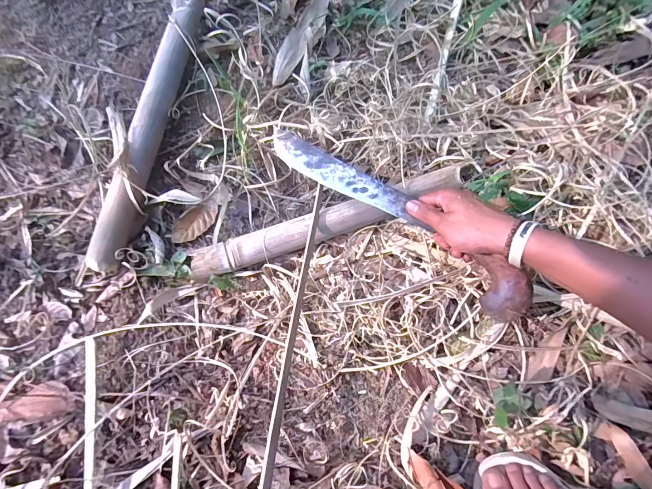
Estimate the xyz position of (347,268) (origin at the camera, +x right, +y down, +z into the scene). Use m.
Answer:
(0.031, 0.034, 0.505)

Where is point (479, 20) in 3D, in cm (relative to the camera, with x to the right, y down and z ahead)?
(26.2, -38.1, 60.0)

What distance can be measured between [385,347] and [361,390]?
0.207ft

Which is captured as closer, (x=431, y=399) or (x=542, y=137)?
(x=431, y=399)

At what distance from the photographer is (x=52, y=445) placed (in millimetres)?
445

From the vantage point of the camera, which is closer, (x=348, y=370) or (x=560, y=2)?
(x=348, y=370)

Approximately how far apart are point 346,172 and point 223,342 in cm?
28.3

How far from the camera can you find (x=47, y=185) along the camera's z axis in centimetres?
54.4

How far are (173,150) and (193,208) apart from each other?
4.23 inches

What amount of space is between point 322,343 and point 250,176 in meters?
0.27

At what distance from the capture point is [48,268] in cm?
50.6

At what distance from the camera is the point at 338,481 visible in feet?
1.34

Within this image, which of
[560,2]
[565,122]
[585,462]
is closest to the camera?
[585,462]

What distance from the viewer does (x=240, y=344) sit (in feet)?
1.57

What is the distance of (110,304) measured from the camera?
1.618 ft

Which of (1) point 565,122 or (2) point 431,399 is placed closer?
(2) point 431,399

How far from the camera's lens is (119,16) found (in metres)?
0.64

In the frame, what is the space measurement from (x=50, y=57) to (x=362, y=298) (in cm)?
66.4

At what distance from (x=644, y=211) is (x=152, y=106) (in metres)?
0.69

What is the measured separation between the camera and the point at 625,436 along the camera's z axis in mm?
429

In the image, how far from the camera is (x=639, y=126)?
1.652ft

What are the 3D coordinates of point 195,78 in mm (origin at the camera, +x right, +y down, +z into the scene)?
(-208, -264, 561)

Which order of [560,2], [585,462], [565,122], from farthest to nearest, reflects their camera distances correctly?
[560,2]
[565,122]
[585,462]
